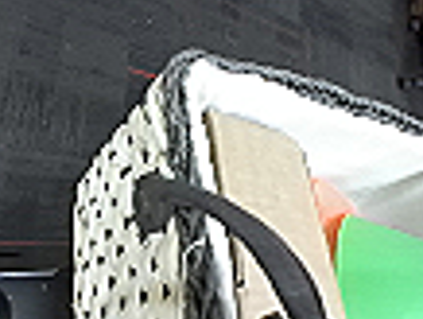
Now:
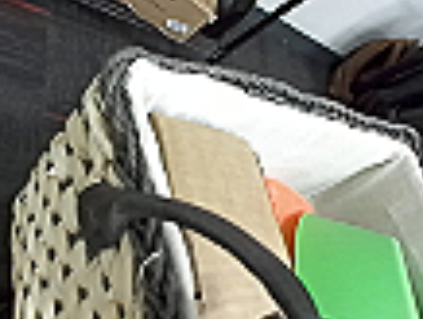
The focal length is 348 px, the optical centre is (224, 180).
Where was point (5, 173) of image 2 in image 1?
[74, 154]
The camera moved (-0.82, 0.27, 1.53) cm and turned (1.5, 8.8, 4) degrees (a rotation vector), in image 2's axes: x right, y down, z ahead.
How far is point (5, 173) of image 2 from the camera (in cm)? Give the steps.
Same point in image 1: (74, 154)
Lens distortion: small
Without the rotation = (74, 154) rotated by (-1.5, -8.8, -4) degrees = (5, 175)
Shift in y = 175 − 173 = 2 px, too small to triangulate
Estimated depth ≈ 70.0 cm
